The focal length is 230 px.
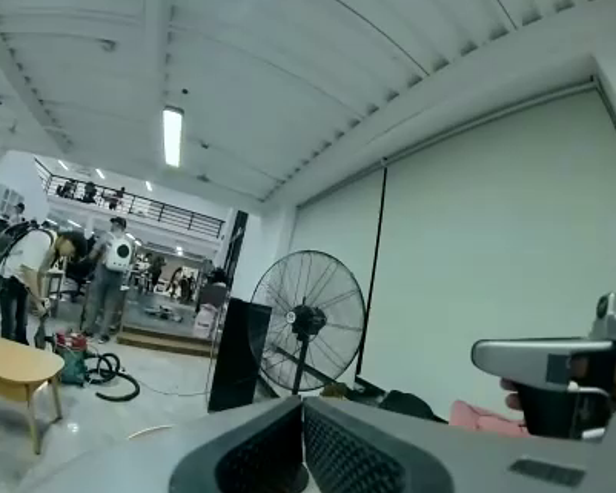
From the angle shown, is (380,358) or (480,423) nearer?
(480,423)

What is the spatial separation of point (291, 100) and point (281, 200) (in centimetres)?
174.7

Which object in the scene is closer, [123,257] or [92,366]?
[92,366]

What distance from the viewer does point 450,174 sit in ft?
5.040

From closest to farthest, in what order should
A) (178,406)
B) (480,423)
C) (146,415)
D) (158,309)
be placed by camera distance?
(480,423) → (146,415) → (178,406) → (158,309)

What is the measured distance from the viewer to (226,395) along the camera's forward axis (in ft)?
5.701

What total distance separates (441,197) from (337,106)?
49.82 inches

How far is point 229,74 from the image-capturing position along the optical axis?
181.0 centimetres

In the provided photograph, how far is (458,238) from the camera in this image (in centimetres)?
137.6

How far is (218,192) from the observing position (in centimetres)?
413.8

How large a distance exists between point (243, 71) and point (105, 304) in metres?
3.412

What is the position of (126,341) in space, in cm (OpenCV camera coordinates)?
(-266.4, 132.6, 265.5)

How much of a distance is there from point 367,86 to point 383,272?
1.567 m

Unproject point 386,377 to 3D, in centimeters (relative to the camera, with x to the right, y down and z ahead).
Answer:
(59.7, 96.2, 151.3)

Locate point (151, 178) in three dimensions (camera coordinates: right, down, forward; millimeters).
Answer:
(-2742, -1269, 3605)

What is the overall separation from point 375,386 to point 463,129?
6.771ft

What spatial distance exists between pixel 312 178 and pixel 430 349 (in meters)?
2.278

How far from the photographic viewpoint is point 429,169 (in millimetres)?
1713

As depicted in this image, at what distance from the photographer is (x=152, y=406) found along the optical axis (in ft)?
4.803

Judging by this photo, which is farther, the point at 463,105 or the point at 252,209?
the point at 252,209

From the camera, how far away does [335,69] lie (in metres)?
1.665

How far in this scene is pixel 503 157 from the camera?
1.214 metres

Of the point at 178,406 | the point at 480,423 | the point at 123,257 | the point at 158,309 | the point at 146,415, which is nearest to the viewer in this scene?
the point at 480,423
